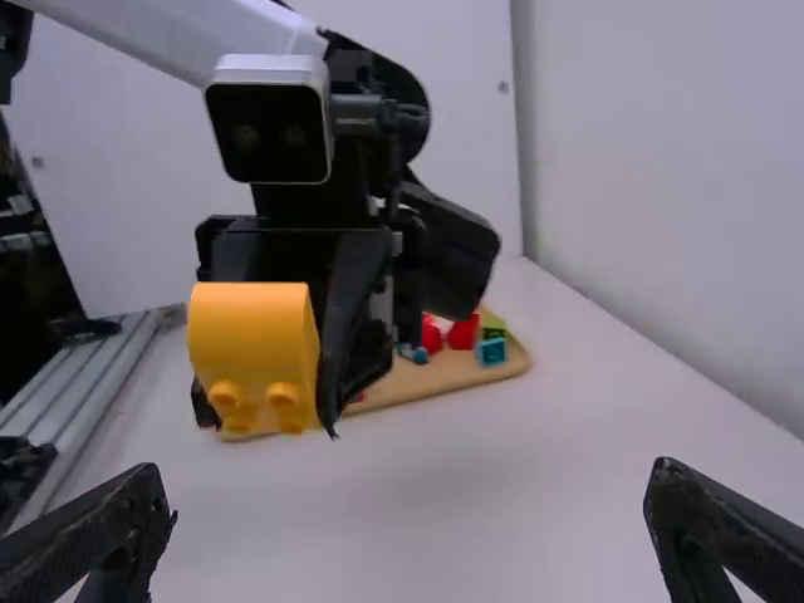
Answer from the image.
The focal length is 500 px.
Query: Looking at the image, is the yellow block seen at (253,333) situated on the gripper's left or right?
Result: left
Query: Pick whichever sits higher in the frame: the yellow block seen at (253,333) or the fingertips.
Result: the yellow block seen at (253,333)
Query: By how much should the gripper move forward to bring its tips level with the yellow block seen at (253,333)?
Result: about 4.3 cm
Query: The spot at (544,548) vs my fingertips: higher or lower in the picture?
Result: lower
